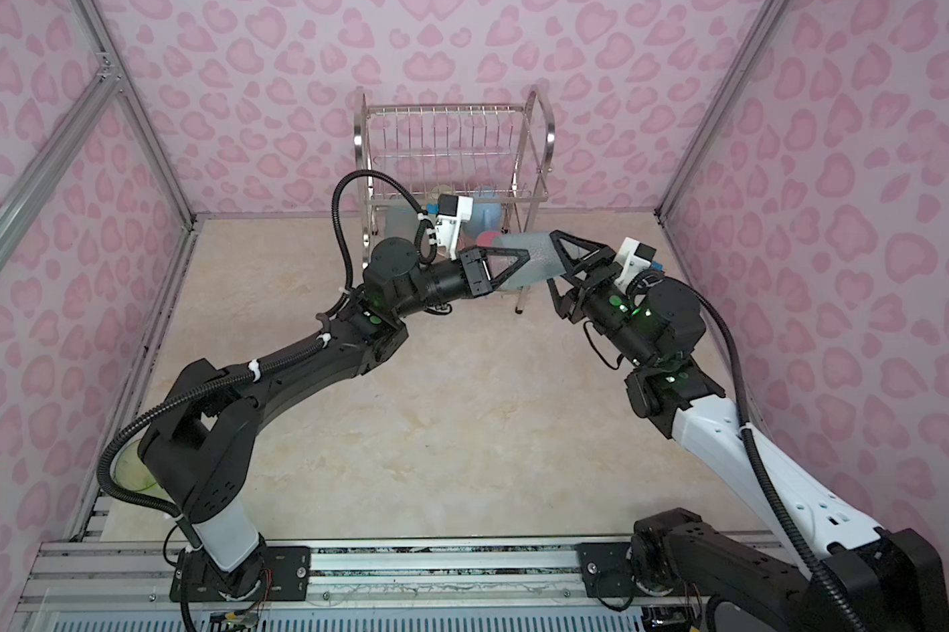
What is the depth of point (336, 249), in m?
0.685
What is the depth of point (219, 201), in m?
1.241
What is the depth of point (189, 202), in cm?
124.1
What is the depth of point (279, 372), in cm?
51.2
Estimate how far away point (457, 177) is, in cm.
114.5
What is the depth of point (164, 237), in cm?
117.8
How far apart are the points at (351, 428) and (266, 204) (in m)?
0.607
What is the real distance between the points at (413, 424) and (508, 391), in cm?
18.9
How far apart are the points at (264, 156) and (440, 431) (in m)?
0.700
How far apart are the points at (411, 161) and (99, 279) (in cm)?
68.7
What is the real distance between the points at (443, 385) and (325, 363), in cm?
44.4
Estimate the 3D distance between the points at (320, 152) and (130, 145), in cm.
38.9
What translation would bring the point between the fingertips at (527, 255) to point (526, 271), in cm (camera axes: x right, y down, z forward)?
-0.2, 2.3, -0.2
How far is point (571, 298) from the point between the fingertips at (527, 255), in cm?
8.6
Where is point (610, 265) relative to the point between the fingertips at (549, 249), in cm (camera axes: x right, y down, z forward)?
5.6, 2.3, -8.1
